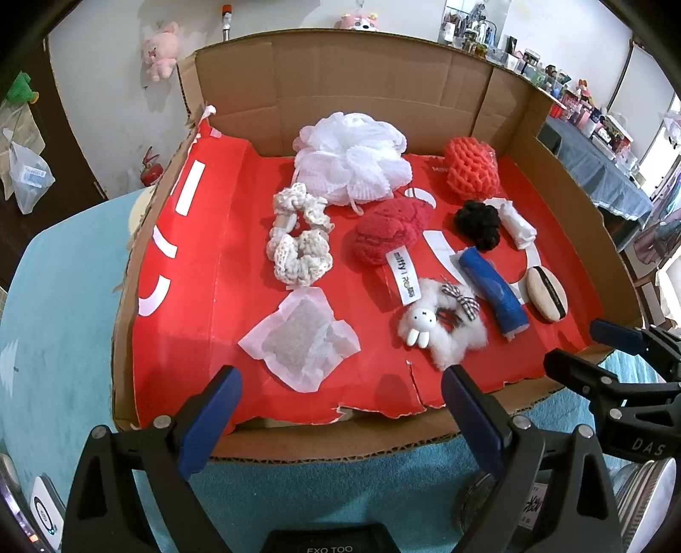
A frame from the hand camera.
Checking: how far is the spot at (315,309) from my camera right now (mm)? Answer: The depth is 151 millimeters.
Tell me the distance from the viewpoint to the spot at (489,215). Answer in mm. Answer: It's roughly 184 millimeters from the lens.
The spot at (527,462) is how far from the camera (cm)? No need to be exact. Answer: Approximately 5 centimeters.
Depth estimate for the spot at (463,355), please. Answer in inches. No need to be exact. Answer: The spot at (463,355) sits about 6 inches away.
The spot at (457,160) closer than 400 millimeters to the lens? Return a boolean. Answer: True
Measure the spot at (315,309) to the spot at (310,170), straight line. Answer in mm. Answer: That's roughly 102 millimeters.
